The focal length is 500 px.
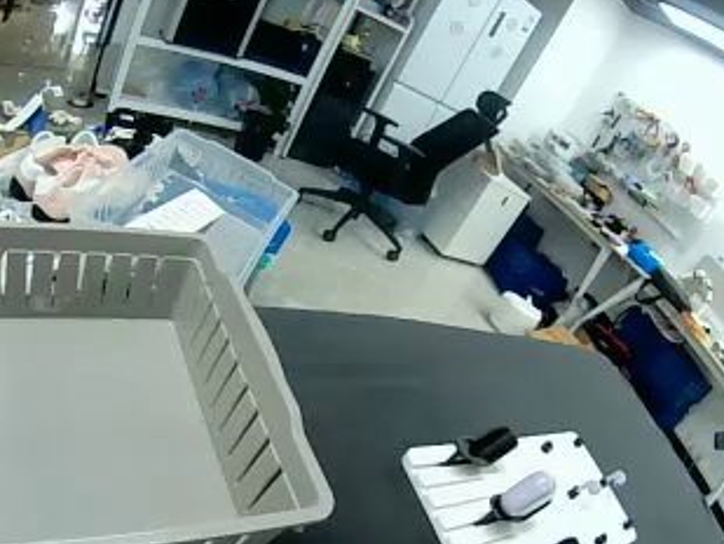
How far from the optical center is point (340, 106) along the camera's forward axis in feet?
10.729

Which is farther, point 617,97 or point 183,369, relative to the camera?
point 617,97

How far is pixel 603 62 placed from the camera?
3521 mm

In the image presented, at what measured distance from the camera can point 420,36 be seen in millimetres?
3035

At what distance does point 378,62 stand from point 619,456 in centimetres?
311.5

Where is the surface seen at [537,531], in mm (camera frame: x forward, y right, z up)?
(383, 167, -222)

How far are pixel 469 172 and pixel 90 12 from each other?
3.367 meters

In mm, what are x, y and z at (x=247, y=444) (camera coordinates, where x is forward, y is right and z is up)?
(281, -69, -104)

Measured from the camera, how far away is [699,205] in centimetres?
277.7

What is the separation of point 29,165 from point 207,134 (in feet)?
8.166

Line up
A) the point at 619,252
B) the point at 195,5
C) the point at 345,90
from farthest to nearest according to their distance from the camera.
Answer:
the point at 345,90 → the point at 619,252 → the point at 195,5

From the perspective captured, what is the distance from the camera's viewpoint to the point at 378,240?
284.7cm

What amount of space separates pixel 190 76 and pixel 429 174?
5.227 feet

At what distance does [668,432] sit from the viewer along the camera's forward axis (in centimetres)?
263.6

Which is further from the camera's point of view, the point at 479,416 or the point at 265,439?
the point at 479,416

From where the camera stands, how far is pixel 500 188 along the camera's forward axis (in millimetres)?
2906

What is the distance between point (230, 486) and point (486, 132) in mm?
2441

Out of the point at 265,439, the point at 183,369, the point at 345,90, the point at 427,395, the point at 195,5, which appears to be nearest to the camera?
the point at 265,439

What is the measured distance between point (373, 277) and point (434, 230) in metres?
0.873

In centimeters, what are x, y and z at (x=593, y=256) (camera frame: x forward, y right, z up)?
(316.8, 159.6, 17.8)

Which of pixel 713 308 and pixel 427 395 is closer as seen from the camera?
pixel 427 395

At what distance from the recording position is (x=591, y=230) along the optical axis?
2.863m

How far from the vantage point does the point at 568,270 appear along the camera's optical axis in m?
3.299
